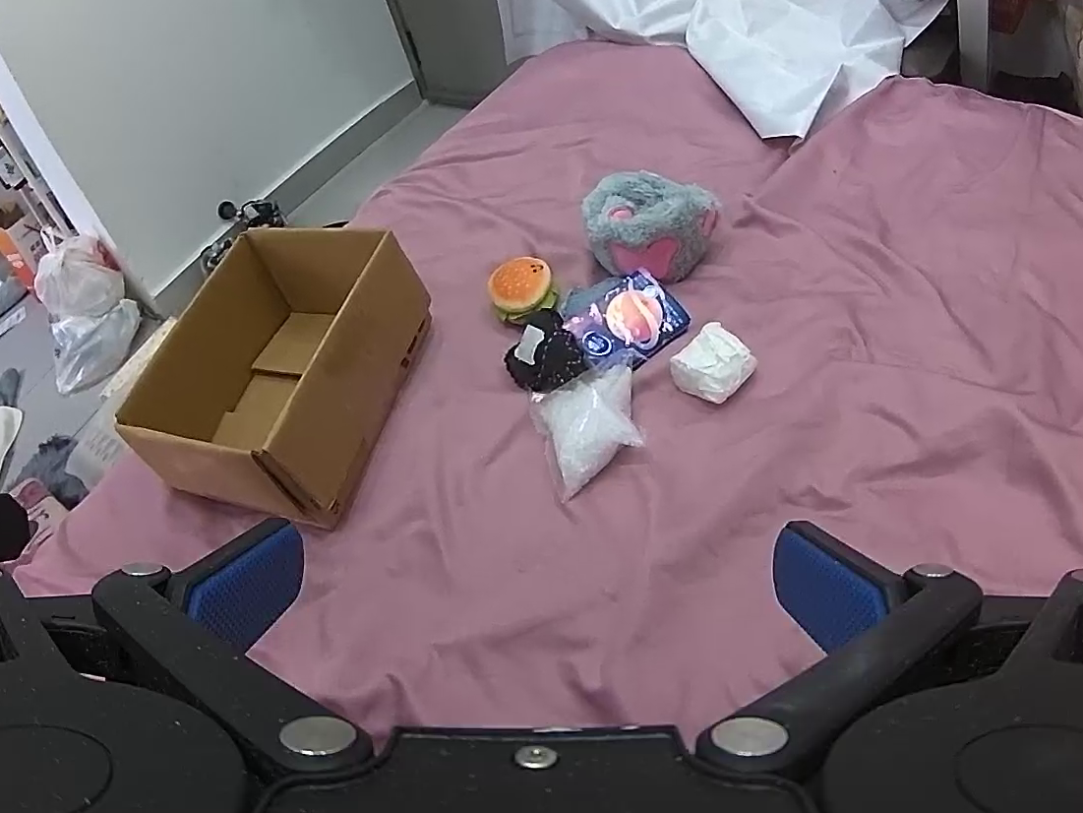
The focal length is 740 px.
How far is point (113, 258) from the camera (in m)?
1.388
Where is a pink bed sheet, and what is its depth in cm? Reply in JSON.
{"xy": [1009, 376], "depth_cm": 38.0}
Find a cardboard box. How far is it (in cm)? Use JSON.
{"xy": [282, 323], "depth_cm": 60.1}
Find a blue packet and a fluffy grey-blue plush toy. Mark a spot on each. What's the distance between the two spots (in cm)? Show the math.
Blue packet: pixel (627, 318), depth ~ 47.3 cm
Fluffy grey-blue plush toy: pixel (654, 224), depth ~ 49.1 cm
Offset across the image ~ 6.8 cm
Depth offset = 49.1 - 47.3 = 1.8 cm
Distance = sqrt(offset across the image**2 + depth offset**2) = sqrt(6.8**2 + 1.8**2) = 7.0 cm
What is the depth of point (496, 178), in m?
0.678
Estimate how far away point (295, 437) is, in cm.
41.3
